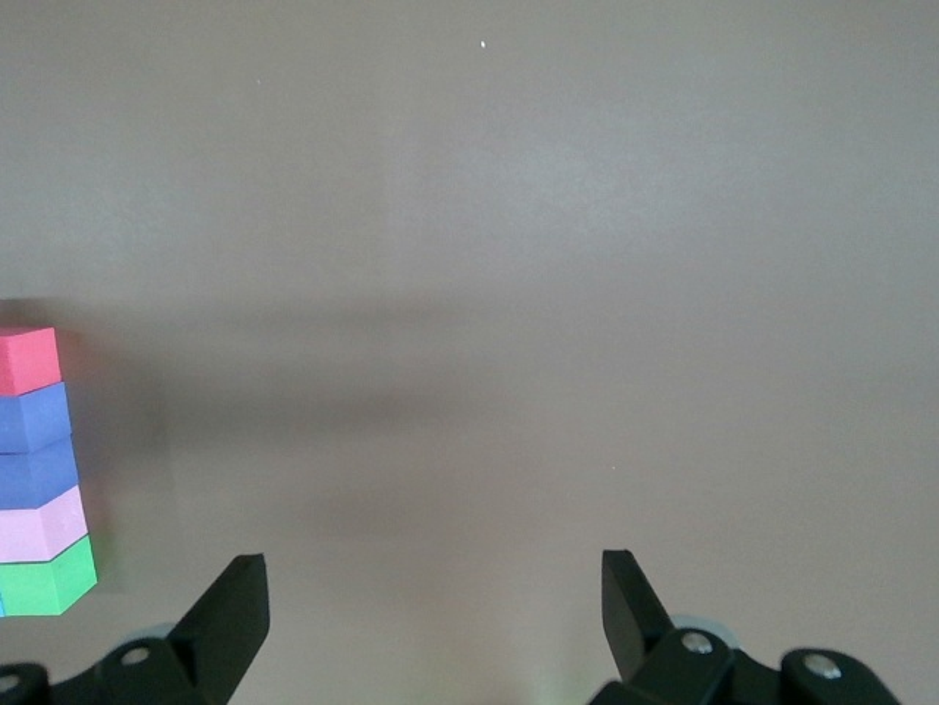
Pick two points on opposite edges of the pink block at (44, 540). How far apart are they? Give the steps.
Actual size ≈ 5.6 cm
Endpoints: (34, 509), (50, 558)
Size in pixels = √((50 - 34)² + (558 - 509)²) = 52 px
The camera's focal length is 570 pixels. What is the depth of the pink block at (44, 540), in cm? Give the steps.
Distance = focal length · actual size / size in pixels = 570 · 5.6 / 52 = 61.4 cm
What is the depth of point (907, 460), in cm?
61.4
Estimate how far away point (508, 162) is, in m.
0.562
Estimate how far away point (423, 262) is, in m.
0.583
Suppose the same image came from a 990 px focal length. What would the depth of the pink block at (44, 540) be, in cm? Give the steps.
Distance = focal length · actual size / size in pixels = 990 · 5.6 / 52 = 106.6 cm
